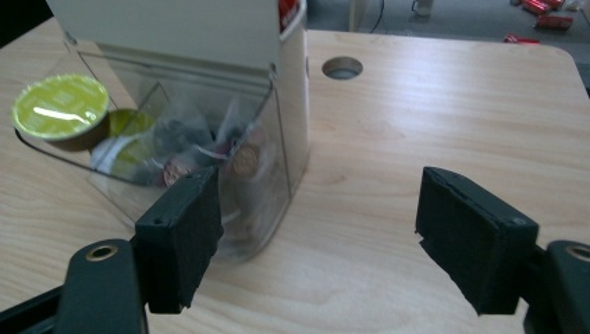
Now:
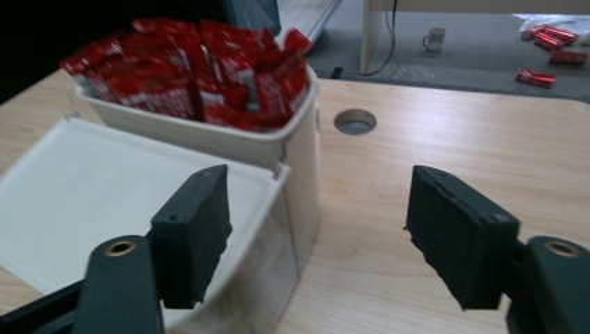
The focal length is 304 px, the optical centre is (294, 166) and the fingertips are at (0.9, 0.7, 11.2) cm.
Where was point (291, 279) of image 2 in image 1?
[283, 201]
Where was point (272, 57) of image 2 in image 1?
out of view
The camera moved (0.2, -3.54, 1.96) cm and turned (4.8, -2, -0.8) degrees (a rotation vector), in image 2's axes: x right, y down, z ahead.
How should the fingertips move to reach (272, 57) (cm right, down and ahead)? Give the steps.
In image 1: out of view, so can't triangulate
Depth ≈ 15.4 cm
Right of the camera = (x - centre x) · depth / focal length = (272 - 294) · 15.4 / 304 = -1.1 cm
Down from the camera = (y - centre y) · depth / focal length = (57 - 166) · 15.4 / 304 = -5.5 cm
Offset = (right, down, depth) - fingertips = (-1.1, -5.5, 15.4) - (0.9, 0.7, 11.2) = (-2.0, -6.2, 4.2) cm
Between the fingers? no
